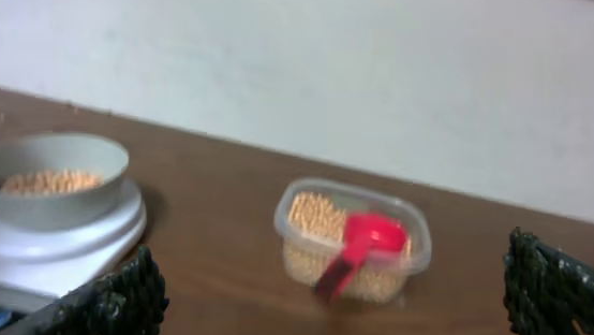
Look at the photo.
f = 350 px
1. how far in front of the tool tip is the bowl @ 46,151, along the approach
24.8 cm
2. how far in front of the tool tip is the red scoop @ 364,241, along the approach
18.5 cm
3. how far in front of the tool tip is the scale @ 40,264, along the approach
14.7 cm
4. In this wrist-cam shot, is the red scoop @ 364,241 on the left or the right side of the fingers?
right
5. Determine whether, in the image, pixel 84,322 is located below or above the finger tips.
below
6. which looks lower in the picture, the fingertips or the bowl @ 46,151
the fingertips
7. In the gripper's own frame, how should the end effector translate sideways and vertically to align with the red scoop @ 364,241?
right 3.6 cm and down 13.6 cm
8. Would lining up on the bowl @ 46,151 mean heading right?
no
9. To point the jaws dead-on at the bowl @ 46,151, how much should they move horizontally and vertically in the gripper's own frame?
left 28.7 cm and down 7.6 cm
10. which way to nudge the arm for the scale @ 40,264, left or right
left
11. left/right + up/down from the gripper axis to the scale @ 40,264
left 23.6 cm and down 13.3 cm
